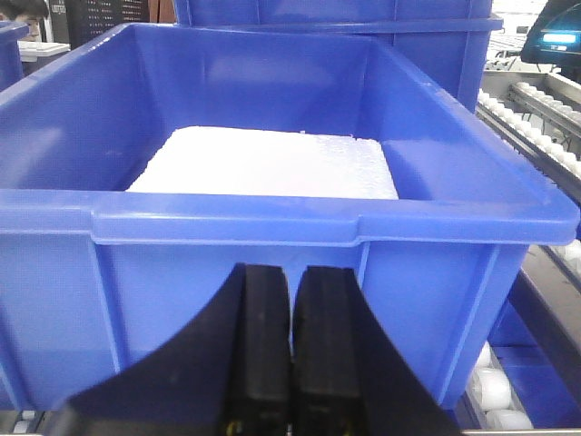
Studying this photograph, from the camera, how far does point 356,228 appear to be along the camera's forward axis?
8.47 inches

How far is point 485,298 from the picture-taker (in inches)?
10.03

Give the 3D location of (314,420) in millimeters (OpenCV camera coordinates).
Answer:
(6, 36, 72)

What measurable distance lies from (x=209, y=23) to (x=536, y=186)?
1.710ft

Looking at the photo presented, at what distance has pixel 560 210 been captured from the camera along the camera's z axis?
0.223 metres

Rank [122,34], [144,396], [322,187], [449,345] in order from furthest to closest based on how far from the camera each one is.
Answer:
[122,34] → [322,187] → [449,345] → [144,396]

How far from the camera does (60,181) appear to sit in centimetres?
37.7

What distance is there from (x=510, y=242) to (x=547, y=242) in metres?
0.018

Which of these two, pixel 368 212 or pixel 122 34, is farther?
pixel 122 34

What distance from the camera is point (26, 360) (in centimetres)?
27.5

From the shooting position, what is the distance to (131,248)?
0.228 meters

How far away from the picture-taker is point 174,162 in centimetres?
47.3

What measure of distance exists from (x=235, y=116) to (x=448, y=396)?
47.6cm

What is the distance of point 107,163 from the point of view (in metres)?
0.487

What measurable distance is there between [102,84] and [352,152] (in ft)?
0.930

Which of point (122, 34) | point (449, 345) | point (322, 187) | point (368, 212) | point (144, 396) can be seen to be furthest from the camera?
point (122, 34)

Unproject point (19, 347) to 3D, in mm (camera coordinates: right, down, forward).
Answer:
(-155, 89, 269)

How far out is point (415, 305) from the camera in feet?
0.869

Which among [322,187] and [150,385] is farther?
[322,187]

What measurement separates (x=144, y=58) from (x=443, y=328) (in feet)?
1.731

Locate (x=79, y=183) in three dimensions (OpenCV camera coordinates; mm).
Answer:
(-184, -13, 414)

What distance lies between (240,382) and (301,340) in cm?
1.6

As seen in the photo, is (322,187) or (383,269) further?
(322,187)
